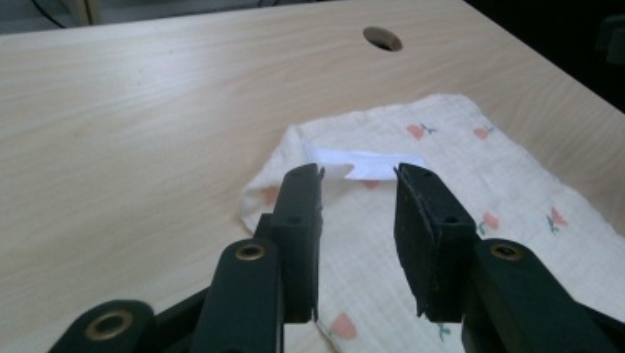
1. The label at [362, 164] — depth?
~270 mm
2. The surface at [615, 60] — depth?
~258 mm
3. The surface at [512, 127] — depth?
~371 mm
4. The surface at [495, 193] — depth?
~299 mm
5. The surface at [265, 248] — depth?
~73 mm
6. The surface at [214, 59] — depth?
~316 mm
